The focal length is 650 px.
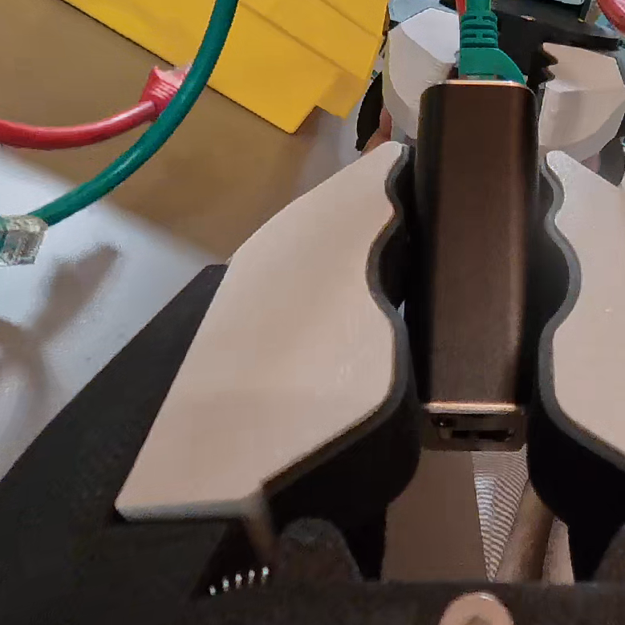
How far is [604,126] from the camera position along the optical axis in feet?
0.49

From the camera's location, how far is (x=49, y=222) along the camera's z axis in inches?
7.78

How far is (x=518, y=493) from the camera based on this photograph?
25.5cm

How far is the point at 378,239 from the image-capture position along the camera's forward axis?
0.10 meters

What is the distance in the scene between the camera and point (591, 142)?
0.485ft
